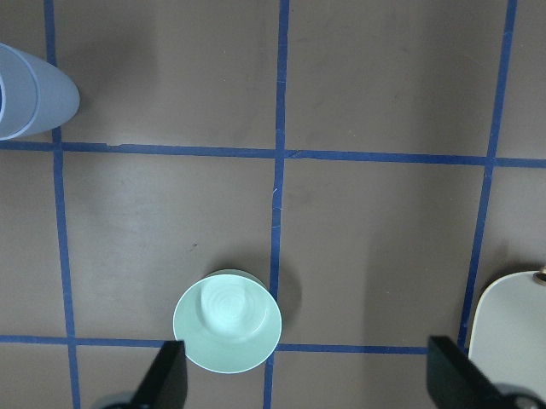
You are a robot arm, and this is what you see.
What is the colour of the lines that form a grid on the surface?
Dark blue
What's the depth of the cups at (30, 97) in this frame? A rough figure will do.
331 mm
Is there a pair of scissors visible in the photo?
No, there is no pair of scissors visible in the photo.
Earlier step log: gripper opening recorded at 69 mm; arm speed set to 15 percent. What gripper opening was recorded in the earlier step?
The gripper opening was recorded as 69 mm.
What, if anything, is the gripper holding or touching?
The gripper does not appear to be holding or touching anything.
